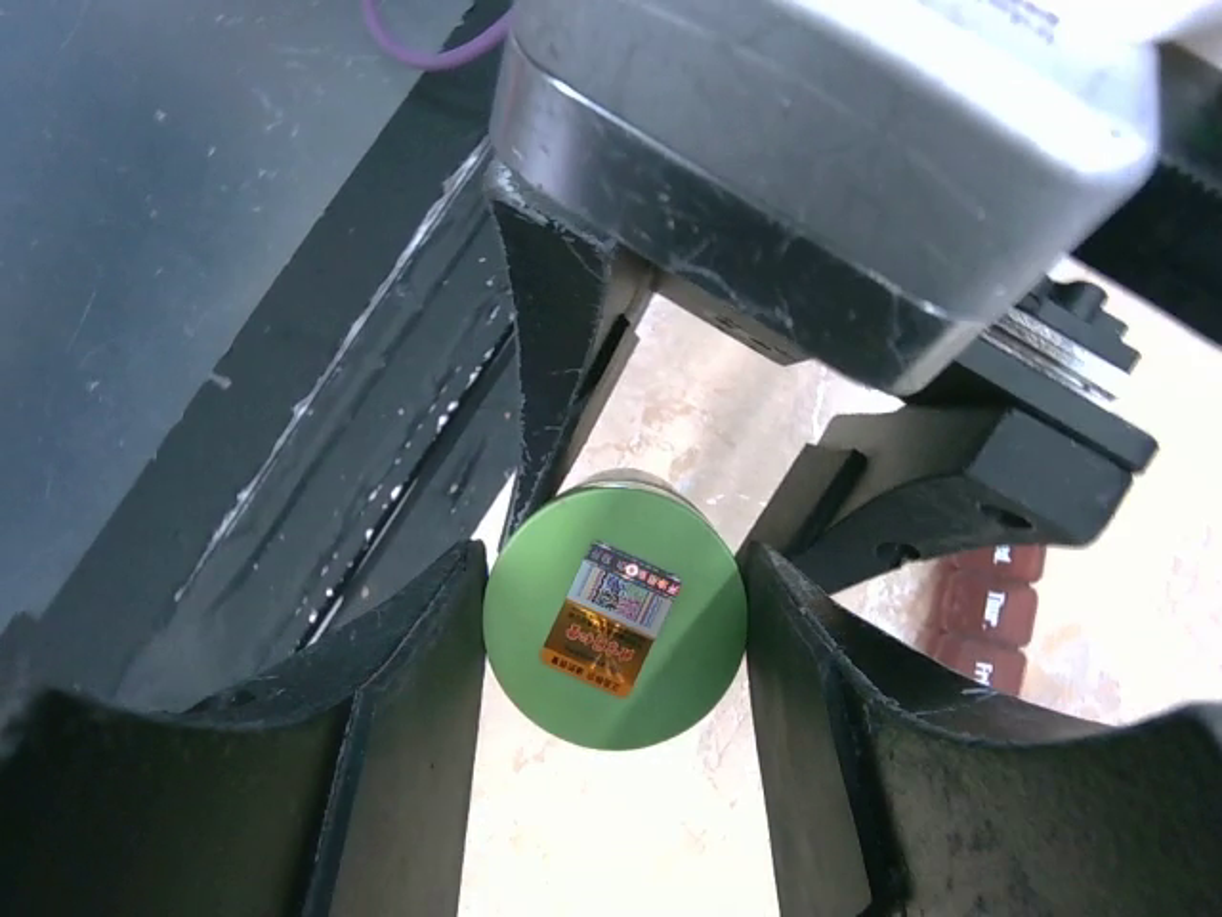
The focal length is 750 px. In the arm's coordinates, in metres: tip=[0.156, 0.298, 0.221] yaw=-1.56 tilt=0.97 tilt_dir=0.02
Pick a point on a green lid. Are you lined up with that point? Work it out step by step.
Green lid: pixel (613, 600)
Going straight down, the gripper lands at: (619, 560)
Offset right in the picture ≈ -0.001 m
Offset up in the picture ≈ -0.007 m
Picture right, in the arm's axes = (cos(yaw), sin(yaw)) = (cos(-1.56), sin(-1.56)) = (0.011, -1.000)
Picture up, in the arm's axes = (-sin(yaw), cos(yaw)) = (1.000, 0.011)
Move = offset right × picture right + offset up × picture up = -0.001 × (0.011, -1.000) + (-0.007) × (1.000, 0.011) = (-0.007, 0.001) m
New position = tip + move = (0.156, 0.298) + (-0.007, 0.001) = (0.149, 0.299) m
Length of the move = √((-0.007)² + 0.001²) = 0.007 m
Lined up (within 0.02 m)? 0.007 < 0.02, so yes
